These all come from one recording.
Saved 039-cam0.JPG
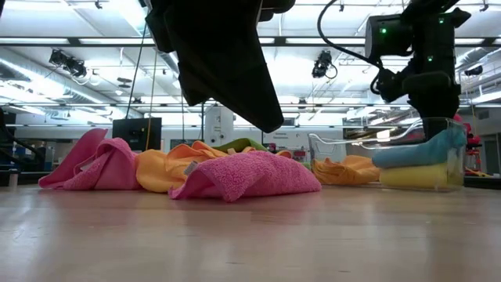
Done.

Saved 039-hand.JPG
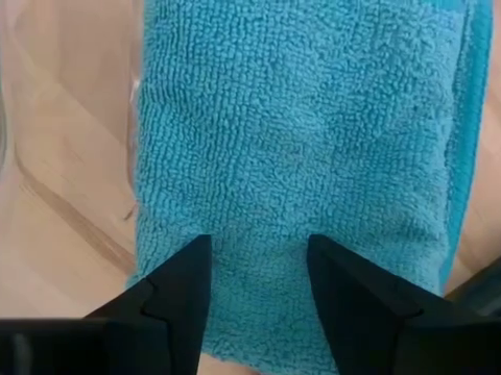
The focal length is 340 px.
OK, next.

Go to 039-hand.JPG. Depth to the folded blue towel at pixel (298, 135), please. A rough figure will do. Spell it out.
Ten centimetres.
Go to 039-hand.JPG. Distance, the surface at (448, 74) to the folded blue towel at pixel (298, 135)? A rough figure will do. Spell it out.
Five centimetres.
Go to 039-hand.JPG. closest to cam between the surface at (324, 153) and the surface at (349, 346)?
The surface at (349, 346).
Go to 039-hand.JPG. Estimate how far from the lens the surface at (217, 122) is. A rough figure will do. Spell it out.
Ten centimetres.
